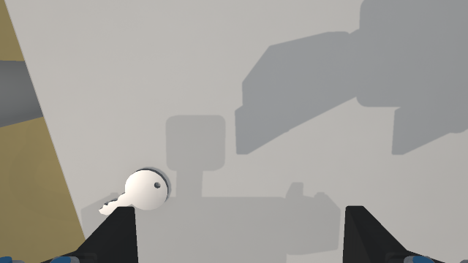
how much the gripper must go left-right, up-down and front-back for touching pixel column 208, row 51?
A) left 0.017 meters, down 0.075 meters, forward 0.068 meters
B) left 0.017 meters, up 0.075 meters, forward 0.068 meters
B) left 0.017 meters, up 0.075 meters, forward 0.068 meters

Tell me the gap between the fingertips and the key.
A) 0.196 meters
B) 0.092 meters
B) 0.092 meters

Am I, at my fingertips, closer than 0.042 meters to pixel column 239, row 113?
A) Yes
B) No
B) No

Pixel column 352, row 86, relative to the gripper: left side or right side?
A) left
B) right
B) right

how far ahead along the gripper direction is pixel column 352, row 86
A) 0.068 meters
B) 0.042 meters
C) 0.110 meters
D) 0.179 meters
A) 0.068 meters

